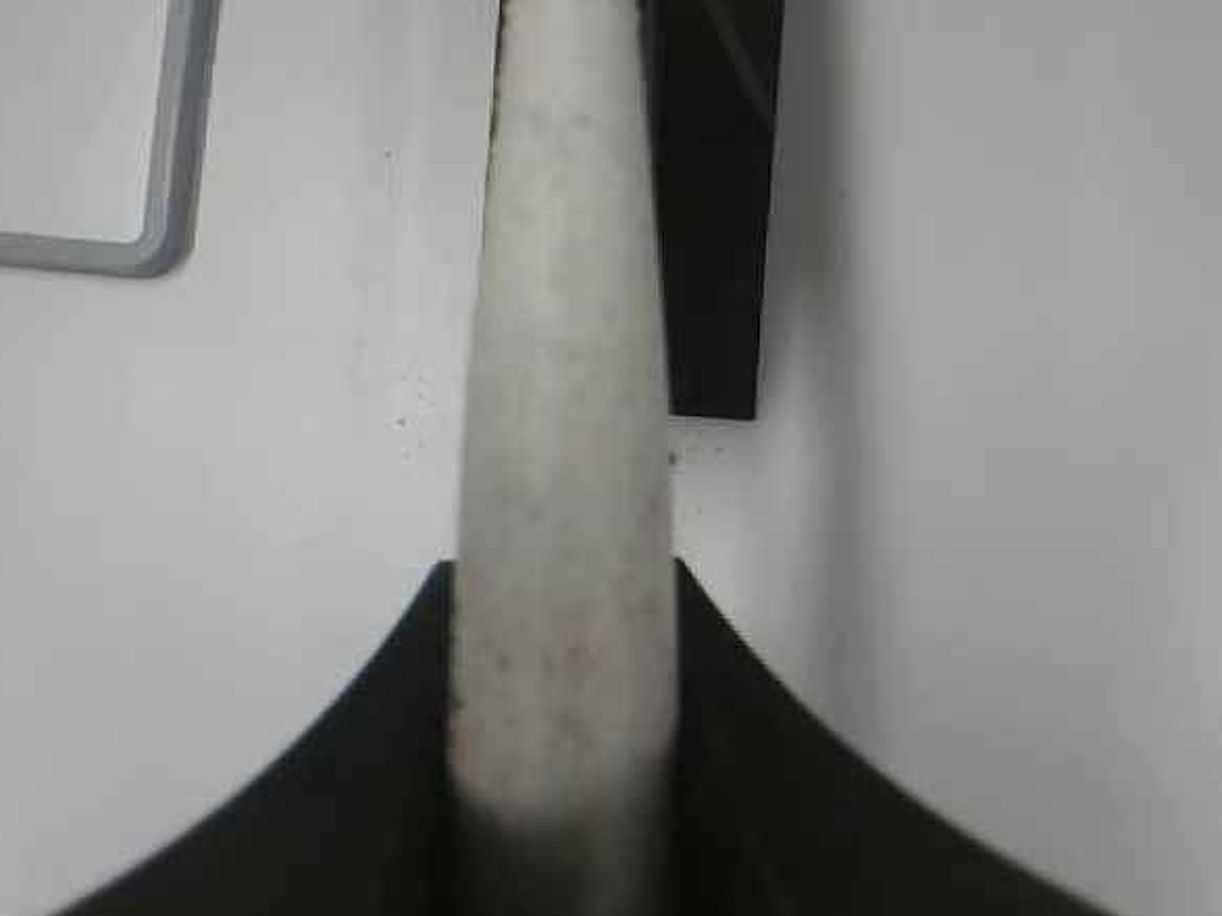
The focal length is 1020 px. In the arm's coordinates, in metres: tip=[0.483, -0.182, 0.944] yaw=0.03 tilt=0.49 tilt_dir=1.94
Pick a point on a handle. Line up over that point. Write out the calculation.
Handle: pixel (558, 423)
Spot straight below the gripper: (562, 639)
Error right in the picture ~ 0.006 m
Error up in the picture ~ 0.024 m
Picture right, in the arm's axes = (cos(yaw), sin(yaw)) = (cos(0.03), sin(0.03)) = (1.000, 0.030)
Picture up, in the arm's axes = (-sin(yaw), cos(yaw)) = (-0.030, 1.000)
Move = error right * picture right + error up * picture up = 0.006 * (1.000, 0.030) + 0.024 * (-0.030, 1.000) = (0.005, 0.024) m
Target = tip + move = (0.483, -0.182) + (0.005, 0.024) = (0.488, -0.158) m
Length of the move = sqrt(0.005**2 + 0.024**2) = 0.025 m
Lined up to begin with (within 0.02 m)? 0.025 >= 0.02, so no
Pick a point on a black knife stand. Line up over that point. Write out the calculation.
Black knife stand: pixel (719, 192)
Spot straight below the gripper: (562, 639)
Error right in the picture ~ 0.018 m
Error up in the picture ~ 0.094 m
Picture right, in the arm's axes = (cos(yaw), sin(yaw)) = (cos(0.03), sin(0.03)) = (1.000, 0.030)
Picture up, in the arm's axes = (-sin(yaw), cos(yaw)) = (-0.030, 1.000)
Move = error right * picture right + error up * picture up = 0.018 * (1.000, 0.030) + 0.094 * (-0.030, 1.000) = (0.015, 0.095) m
Target = tip + move = (0.483, -0.182) + (0.015, 0.095) = (0.498, -0.087) m
Length of the move = sqrt(0.015**2 + 0.095**2) = 0.096 m
Lined up to begin with (within 0.02 m)? 0.096 >= 0.02, so no
